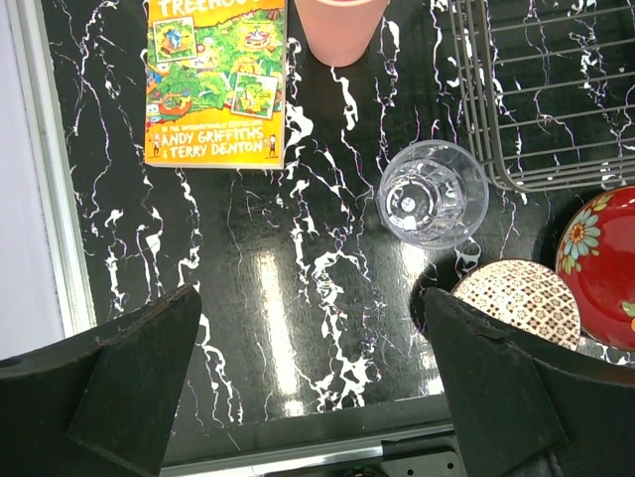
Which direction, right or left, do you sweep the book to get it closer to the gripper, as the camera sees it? Right.
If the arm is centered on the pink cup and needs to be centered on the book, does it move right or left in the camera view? Left.
